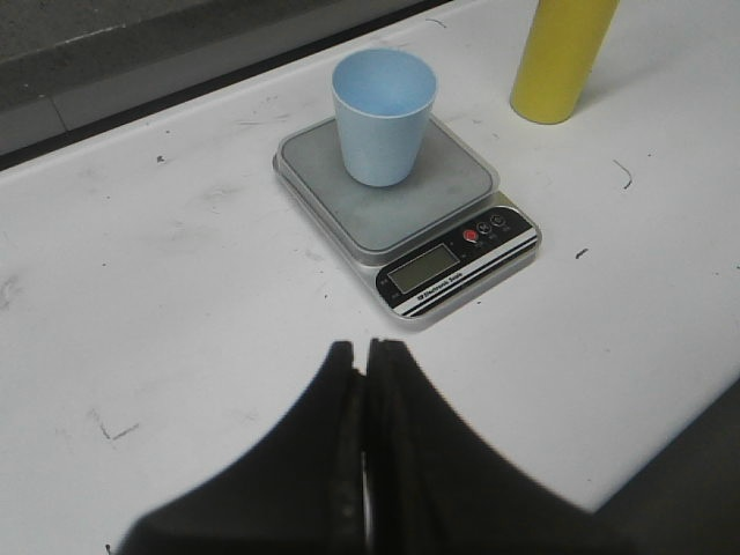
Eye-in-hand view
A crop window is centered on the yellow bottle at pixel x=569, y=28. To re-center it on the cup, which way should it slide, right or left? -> left
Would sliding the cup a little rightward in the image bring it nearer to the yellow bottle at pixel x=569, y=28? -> yes
